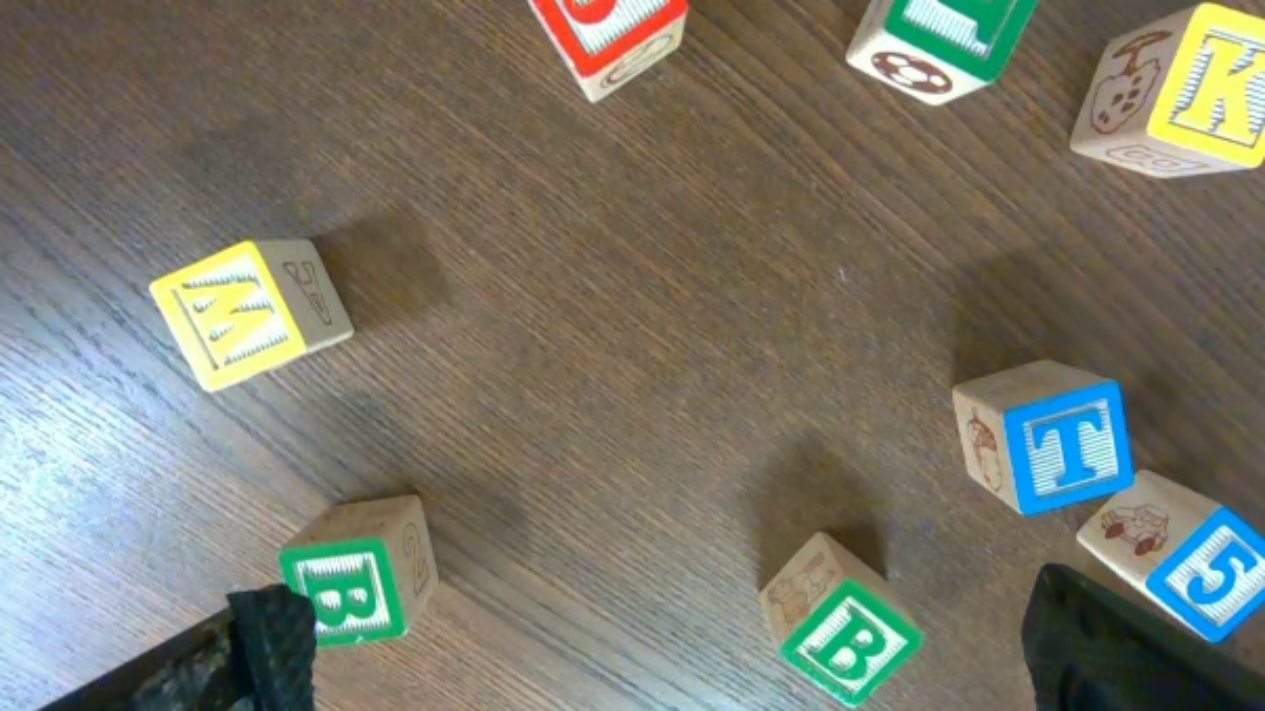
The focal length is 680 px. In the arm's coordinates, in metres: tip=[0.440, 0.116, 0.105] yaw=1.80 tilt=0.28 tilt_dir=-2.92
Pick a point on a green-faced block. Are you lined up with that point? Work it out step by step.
Green-faced block: pixel (357, 563)
Where the gripper would land: (644, 424)
Error right in the image ≈ -0.077 m
Error up in the image ≈ -0.031 m
Image right, in the arm's axes = (cos(yaw), sin(yaw)) = (cos(1.80), sin(1.80)) = (-0.227, 0.974)
Image up, in the arm's axes = (-sin(yaw), cos(yaw)) = (-0.974, -0.227)
Move = error right × image right + error up × image up = -0.077 × (-0.227, 0.974) + (-0.031) × (-0.974, -0.227) = (0.048, -0.068) m
Target = tip + move = (0.440, 0.116) + (0.048, -0.068) = (0.488, 0.048) m
Length of the move = √(0.048² + (-0.068)²) = 0.083 m
Lined up (within 0.02 m)? 0.083 ≥ 0.02, so no
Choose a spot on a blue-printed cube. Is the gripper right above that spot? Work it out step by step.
Blue-printed cube: pixel (1041, 428)
Where the gripper would land: (644, 424)
Error right in the image ≈ 0.102 m
Error up in the image ≈ 0.008 m
Image right, in the arm's axes = (cos(yaw), sin(yaw)) = (cos(1.80), sin(1.80)) = (-0.227, 0.974)
Image up, in the arm's axes = (-sin(yaw), cos(yaw)) = (-0.974, -0.227)
Move = error right × image right + error up × image up = 0.102 × (-0.227, 0.974) + 0.008 × (-0.974, -0.227) = (-0.031, 0.098) m
Target = tip + move = (0.440, 0.116) + (-0.031, 0.098) = (0.409, 0.214) m
Length of the move = √((-0.031)² + 0.098²) = 0.103 m
Lined up (within 0.02 m)? 0.103 ≥ 0.02, so no
